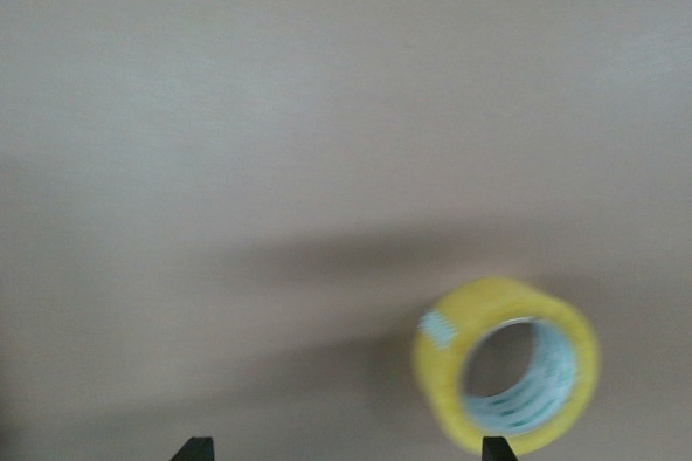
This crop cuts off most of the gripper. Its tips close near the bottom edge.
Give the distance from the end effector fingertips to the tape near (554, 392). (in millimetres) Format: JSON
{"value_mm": 191}
